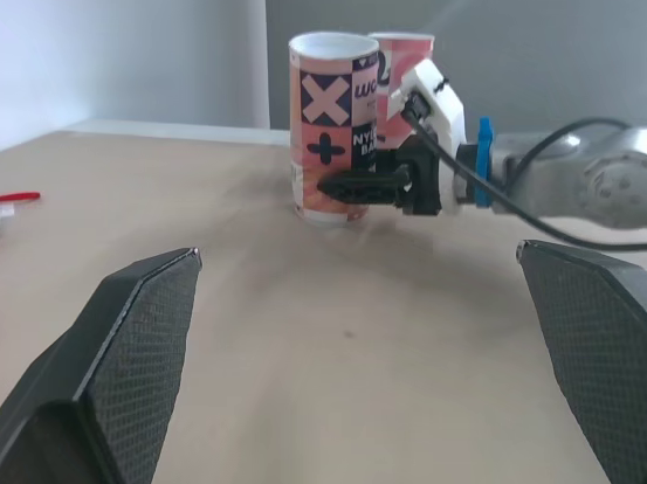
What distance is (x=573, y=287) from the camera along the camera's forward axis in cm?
8.1

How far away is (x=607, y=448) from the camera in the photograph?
2.80 inches

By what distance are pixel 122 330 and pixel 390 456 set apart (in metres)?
0.157

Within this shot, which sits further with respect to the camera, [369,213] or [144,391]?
[369,213]

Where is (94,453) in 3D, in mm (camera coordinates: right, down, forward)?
(-30, 28, 60)

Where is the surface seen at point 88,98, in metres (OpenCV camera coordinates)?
(-0.361, -0.220, 0.703)

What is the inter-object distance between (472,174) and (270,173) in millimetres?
257

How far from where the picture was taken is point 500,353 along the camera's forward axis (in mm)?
250

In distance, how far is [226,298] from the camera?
29.8cm

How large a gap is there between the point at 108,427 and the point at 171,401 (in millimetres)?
22

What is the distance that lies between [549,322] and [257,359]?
0.178 meters

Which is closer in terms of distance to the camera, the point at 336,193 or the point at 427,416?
the point at 427,416

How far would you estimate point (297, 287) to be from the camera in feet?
1.022

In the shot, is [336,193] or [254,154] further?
[254,154]

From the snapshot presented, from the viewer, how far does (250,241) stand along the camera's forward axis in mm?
374

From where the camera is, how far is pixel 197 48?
915 millimetres

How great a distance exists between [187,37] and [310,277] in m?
0.748

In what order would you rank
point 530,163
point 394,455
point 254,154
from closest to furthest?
1. point 394,455
2. point 530,163
3. point 254,154

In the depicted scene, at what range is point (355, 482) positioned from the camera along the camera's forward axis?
7.06 inches

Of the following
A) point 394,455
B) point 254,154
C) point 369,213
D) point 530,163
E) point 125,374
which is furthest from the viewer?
point 254,154

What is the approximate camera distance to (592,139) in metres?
0.303

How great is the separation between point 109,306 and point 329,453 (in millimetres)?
150

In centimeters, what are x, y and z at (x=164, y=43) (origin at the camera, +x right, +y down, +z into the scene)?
(-29.0, -36.3, 83.8)
